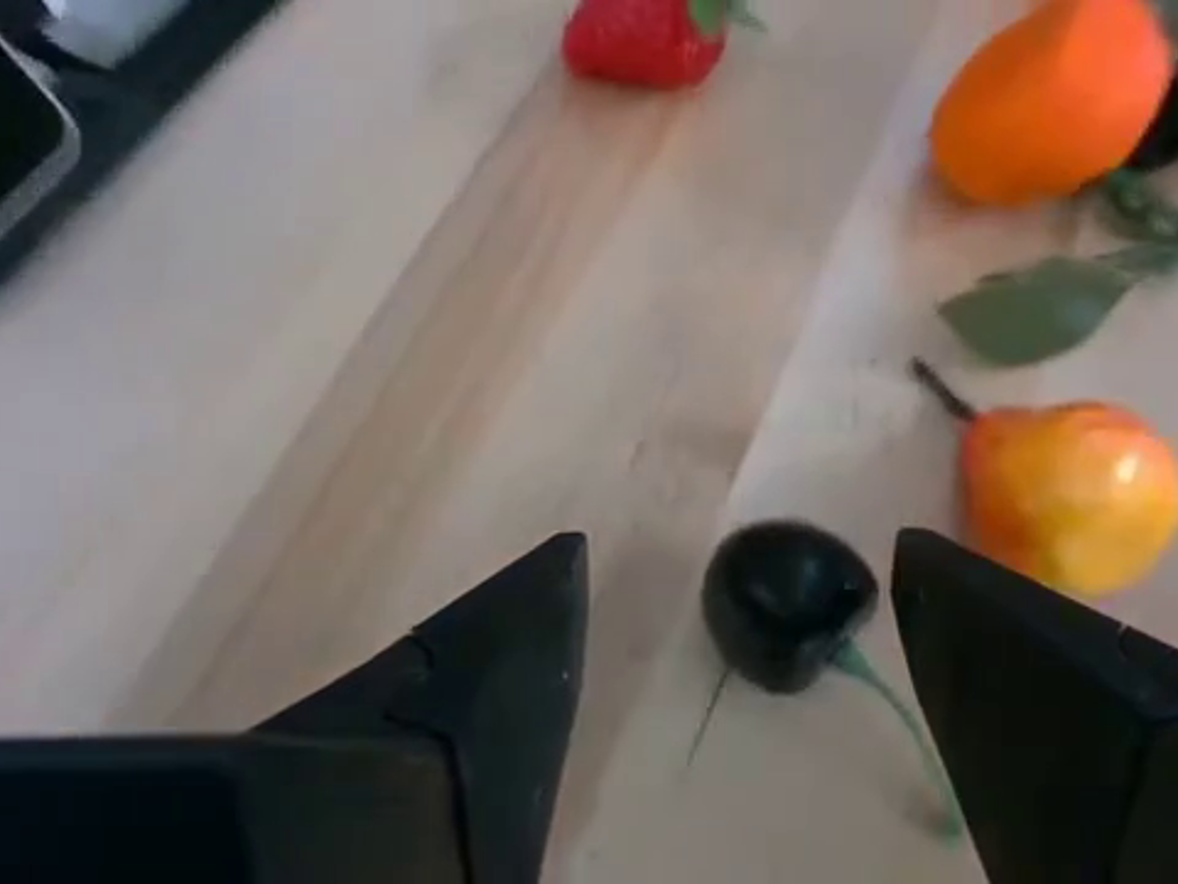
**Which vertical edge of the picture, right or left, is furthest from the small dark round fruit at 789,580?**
Left.

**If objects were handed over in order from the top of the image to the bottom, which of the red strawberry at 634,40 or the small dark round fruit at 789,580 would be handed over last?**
The small dark round fruit.

